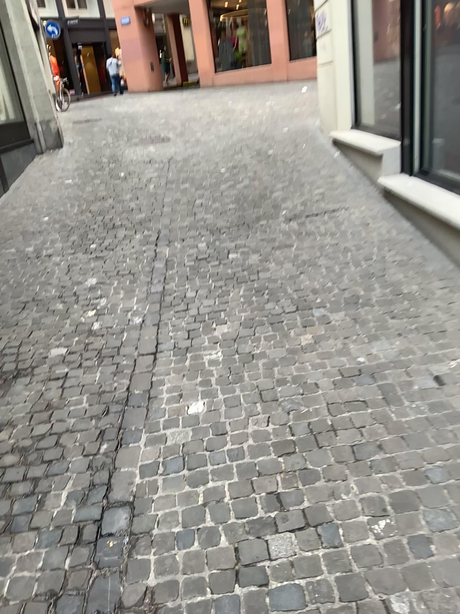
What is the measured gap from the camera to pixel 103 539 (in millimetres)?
1973

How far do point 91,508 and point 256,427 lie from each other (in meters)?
0.82

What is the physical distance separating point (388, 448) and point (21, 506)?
5.21ft

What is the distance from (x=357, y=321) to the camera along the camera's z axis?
321 cm

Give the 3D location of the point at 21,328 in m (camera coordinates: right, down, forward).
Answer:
(-1.54, 0.21, 3.77)

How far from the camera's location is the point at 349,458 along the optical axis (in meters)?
2.18

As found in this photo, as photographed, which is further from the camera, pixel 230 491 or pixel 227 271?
pixel 227 271

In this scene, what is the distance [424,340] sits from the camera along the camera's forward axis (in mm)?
2869

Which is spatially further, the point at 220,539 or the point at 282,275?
the point at 282,275

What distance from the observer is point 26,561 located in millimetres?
1910

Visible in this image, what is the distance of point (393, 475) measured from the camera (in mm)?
2047

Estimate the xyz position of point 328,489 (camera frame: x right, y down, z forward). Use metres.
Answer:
(0.40, 0.76, 2.05)

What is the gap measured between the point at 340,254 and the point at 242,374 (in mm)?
1725

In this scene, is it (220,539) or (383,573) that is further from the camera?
(220,539)

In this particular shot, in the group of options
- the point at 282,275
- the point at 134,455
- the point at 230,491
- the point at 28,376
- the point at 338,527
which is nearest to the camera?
the point at 338,527

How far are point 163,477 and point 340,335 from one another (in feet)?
4.61

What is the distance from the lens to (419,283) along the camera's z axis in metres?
3.46

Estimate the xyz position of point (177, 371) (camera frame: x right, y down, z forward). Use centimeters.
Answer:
(-30, 42, 297)

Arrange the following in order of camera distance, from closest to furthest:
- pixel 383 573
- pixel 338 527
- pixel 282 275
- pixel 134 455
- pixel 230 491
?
1. pixel 383 573
2. pixel 338 527
3. pixel 230 491
4. pixel 134 455
5. pixel 282 275

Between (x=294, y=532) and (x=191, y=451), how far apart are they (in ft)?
2.16

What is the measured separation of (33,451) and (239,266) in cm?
232

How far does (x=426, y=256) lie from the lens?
3.70 m

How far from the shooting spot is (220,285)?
3988 mm
